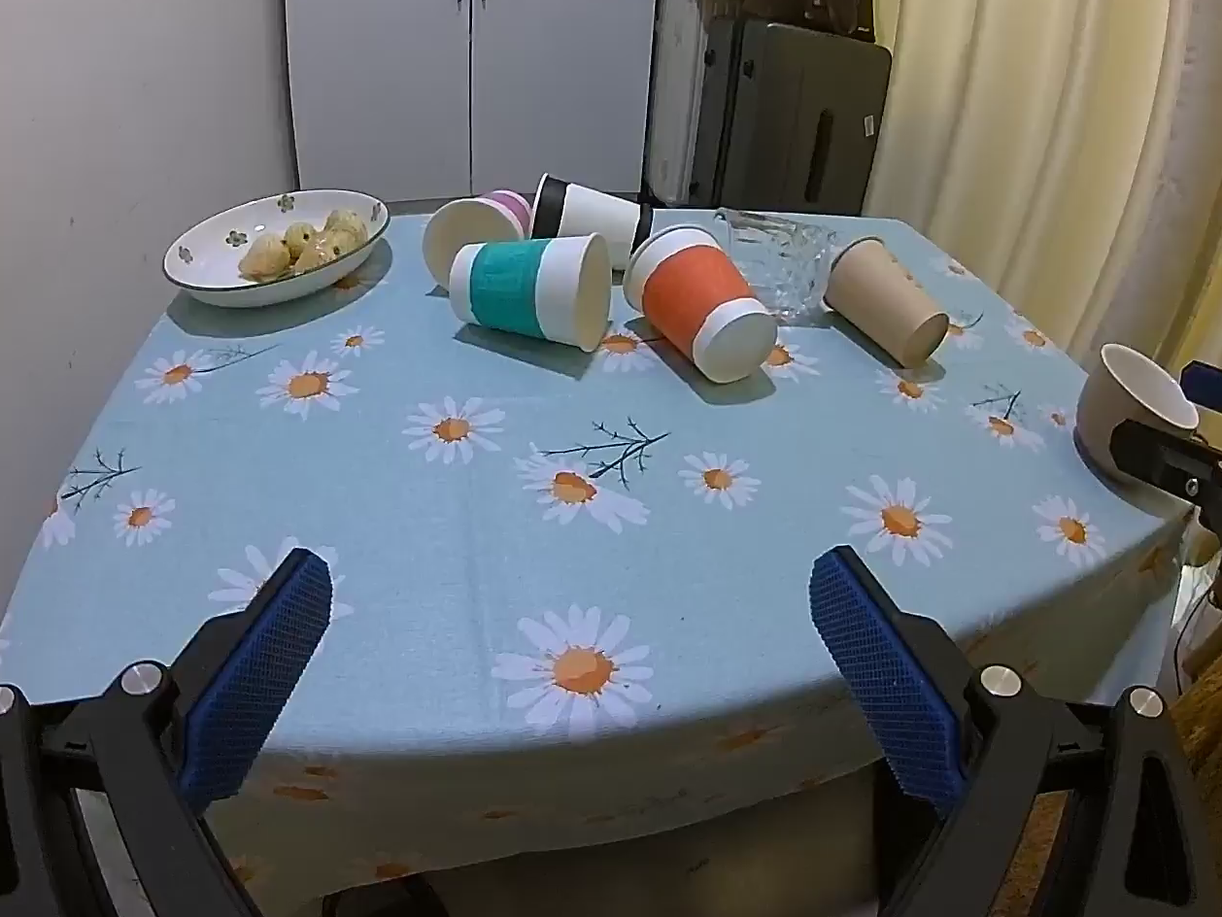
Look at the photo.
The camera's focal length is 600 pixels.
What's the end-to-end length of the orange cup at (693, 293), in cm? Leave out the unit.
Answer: 10.8
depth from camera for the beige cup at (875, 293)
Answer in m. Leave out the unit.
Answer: 0.391
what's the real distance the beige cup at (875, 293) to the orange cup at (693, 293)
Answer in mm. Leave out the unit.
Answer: 151
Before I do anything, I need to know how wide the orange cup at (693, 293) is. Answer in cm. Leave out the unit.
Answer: 6.2
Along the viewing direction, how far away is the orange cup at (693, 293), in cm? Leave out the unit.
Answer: 35.3
